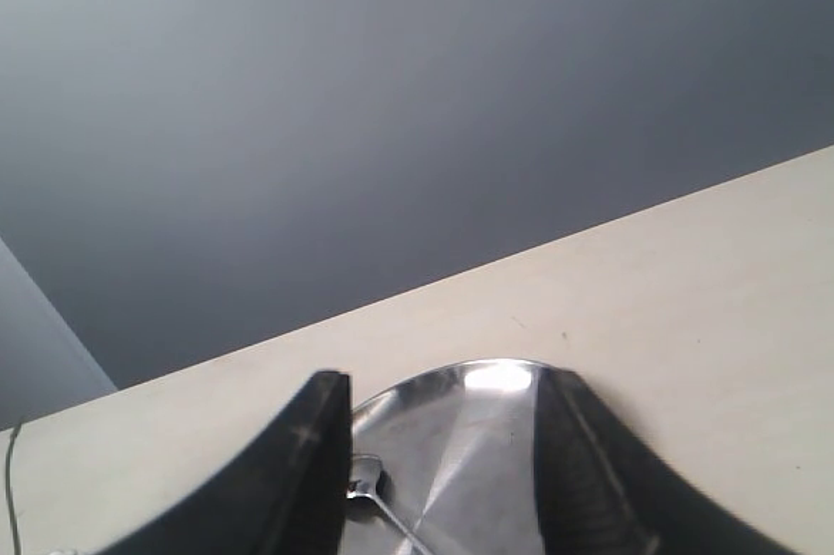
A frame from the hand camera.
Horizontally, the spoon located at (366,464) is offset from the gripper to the left.
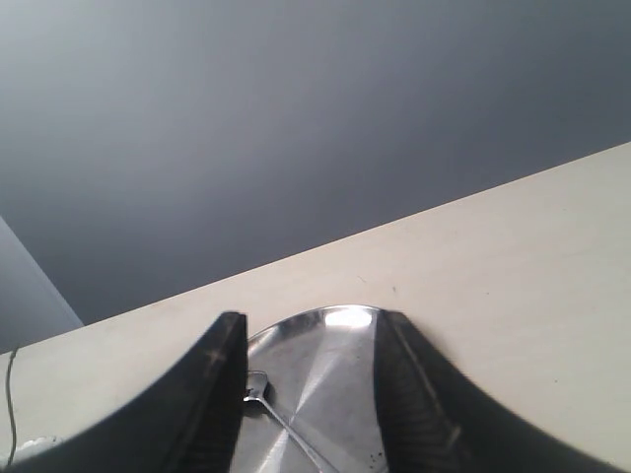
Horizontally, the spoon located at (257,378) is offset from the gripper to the left.
